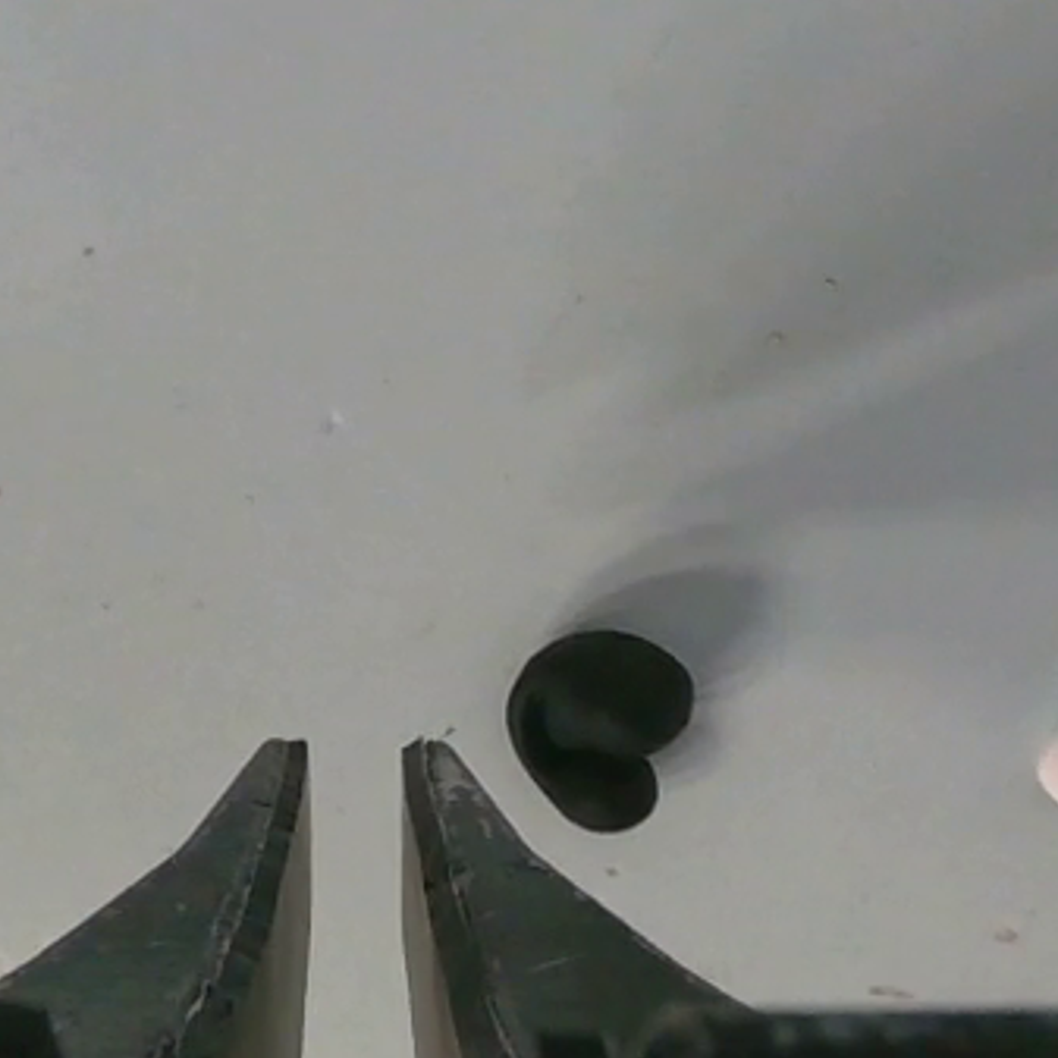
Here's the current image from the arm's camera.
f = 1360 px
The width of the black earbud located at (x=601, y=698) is 20 millimetres.
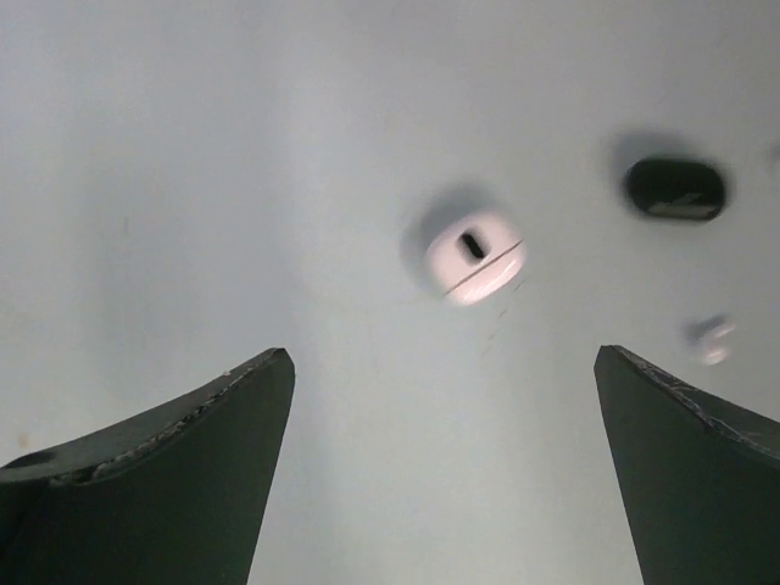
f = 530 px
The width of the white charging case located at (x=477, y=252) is 54 millimetres.
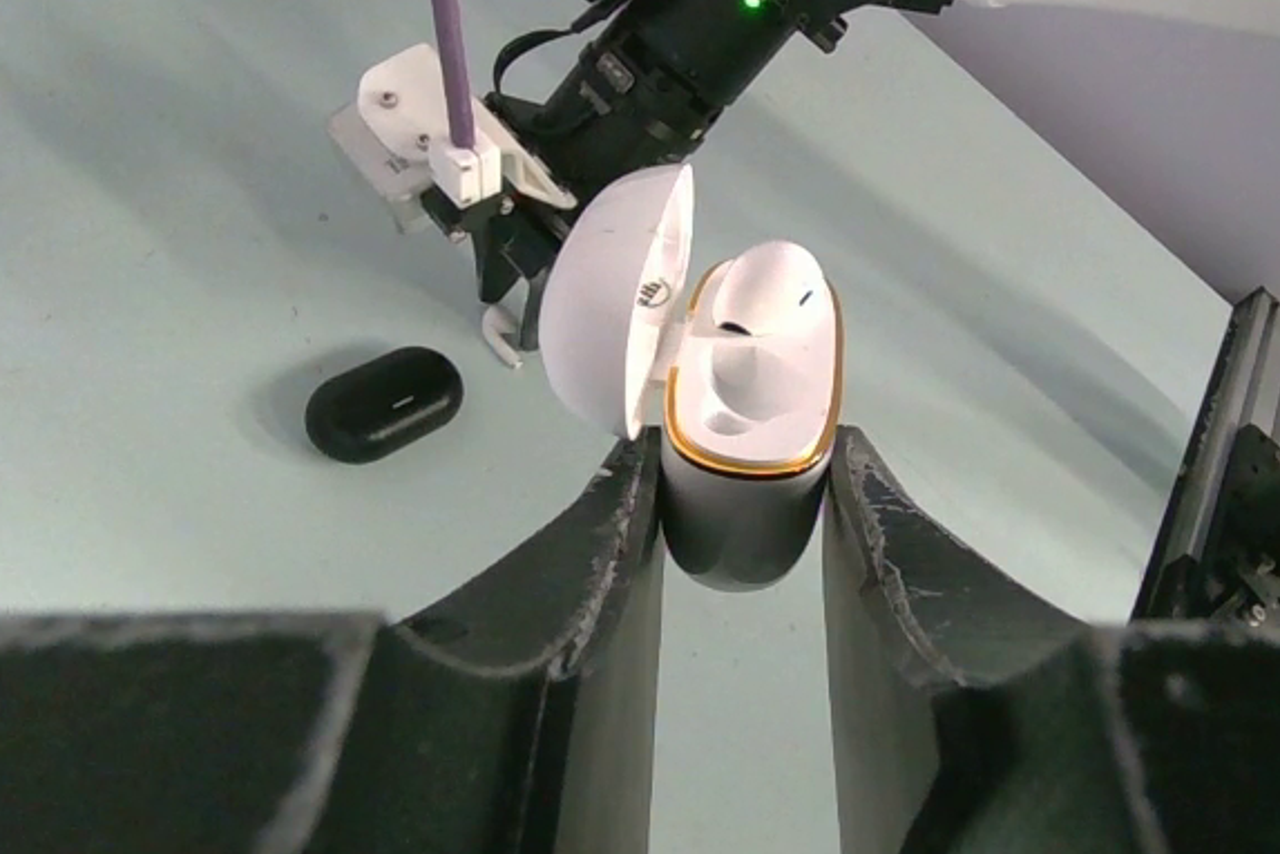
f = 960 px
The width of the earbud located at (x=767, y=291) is 13 millimetres.
